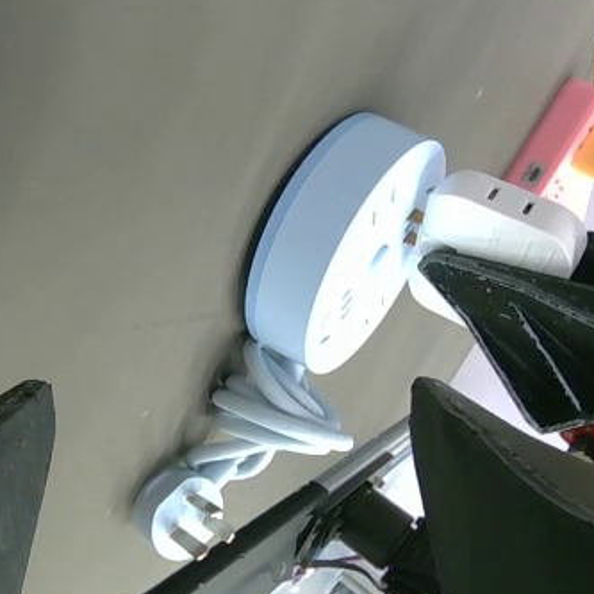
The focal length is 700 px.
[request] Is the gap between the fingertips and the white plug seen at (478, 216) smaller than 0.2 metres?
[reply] Yep
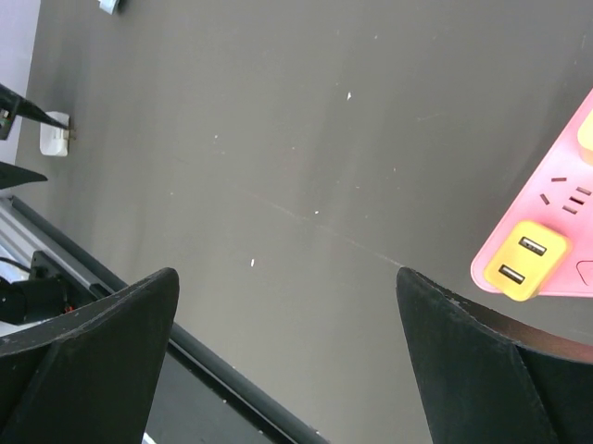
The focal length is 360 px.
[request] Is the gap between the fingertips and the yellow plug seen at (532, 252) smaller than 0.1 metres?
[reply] Nope
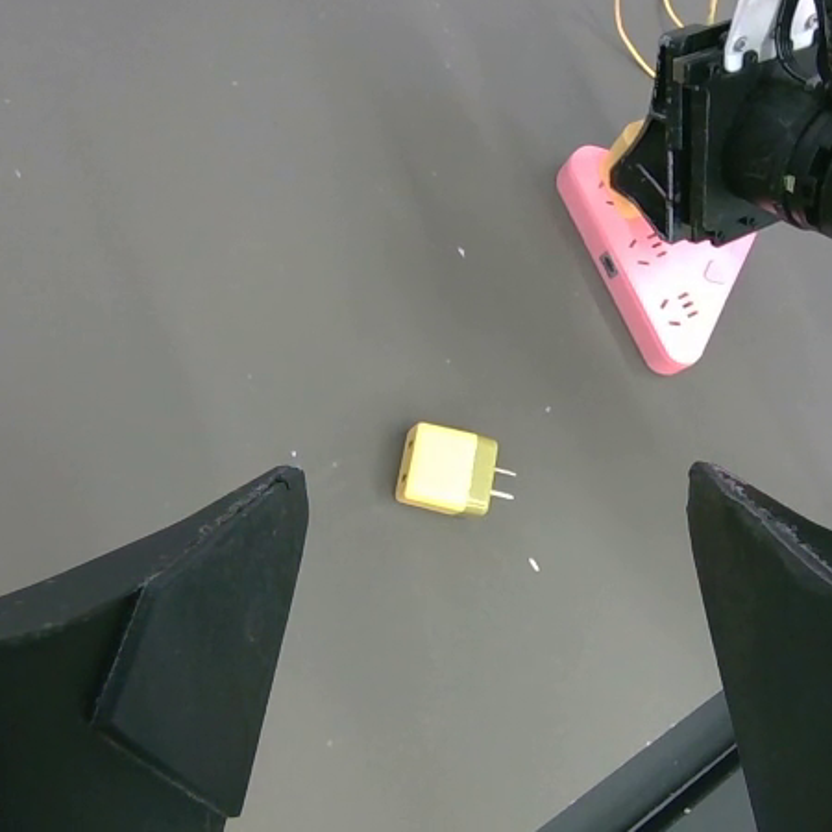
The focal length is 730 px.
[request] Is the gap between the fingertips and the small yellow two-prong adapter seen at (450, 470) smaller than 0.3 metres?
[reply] Yep
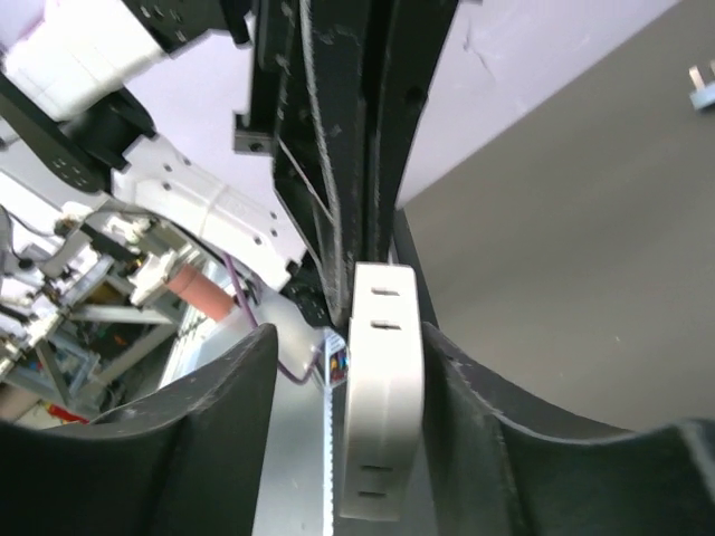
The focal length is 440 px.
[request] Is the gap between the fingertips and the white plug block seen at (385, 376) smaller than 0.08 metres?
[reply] Yep
